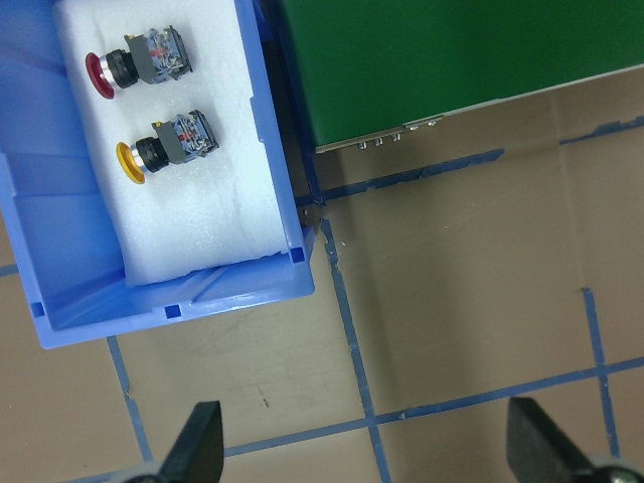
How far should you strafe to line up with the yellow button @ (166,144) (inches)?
My estimate is 5.8 in to the left.

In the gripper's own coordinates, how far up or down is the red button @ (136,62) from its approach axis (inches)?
Move 7.1 in up.

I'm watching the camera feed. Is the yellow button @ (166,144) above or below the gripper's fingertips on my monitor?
In the image, the yellow button @ (166,144) is above the gripper's fingertips.

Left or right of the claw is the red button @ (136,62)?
Going by the photo, left.

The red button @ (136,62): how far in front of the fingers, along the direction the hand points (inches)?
That'd be 9.8 in.

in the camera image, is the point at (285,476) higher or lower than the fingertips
In the camera image, the point at (285,476) appears lower than the fingertips.

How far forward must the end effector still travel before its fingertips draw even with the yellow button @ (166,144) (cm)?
Around 24.9 cm to go.

